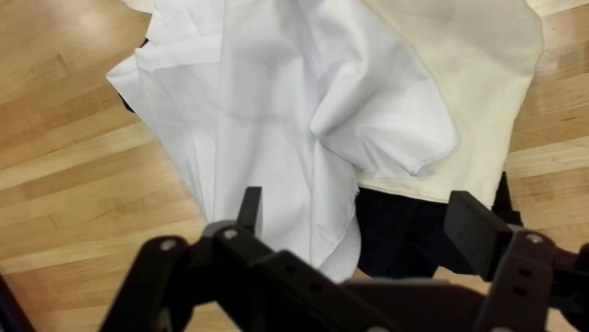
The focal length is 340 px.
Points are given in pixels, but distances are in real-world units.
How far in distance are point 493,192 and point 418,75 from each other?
0.11 m

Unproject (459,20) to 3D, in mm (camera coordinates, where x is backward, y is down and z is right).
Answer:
(-246, -106, 120)

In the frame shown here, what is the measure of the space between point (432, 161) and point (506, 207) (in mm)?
97

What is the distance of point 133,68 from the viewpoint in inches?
11.42

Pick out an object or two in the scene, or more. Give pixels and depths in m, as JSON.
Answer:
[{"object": "cream bag", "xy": [478, 115], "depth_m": 0.270}]

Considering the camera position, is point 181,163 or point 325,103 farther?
point 181,163

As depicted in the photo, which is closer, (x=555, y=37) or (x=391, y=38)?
(x=391, y=38)

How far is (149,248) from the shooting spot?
0.335 feet

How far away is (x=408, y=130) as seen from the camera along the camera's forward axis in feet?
0.84

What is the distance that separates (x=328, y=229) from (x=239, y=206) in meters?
0.09

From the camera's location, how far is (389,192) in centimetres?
28.1

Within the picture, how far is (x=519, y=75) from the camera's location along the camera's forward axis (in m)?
0.26

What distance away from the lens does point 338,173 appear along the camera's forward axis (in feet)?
0.84

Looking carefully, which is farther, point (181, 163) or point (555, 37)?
point (181, 163)

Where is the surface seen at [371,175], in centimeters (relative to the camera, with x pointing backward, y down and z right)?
(-28.1, 0.8, 6.3)

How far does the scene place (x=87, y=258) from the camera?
0.48 meters

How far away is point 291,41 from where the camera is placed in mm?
228

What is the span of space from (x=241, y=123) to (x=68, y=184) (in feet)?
1.05
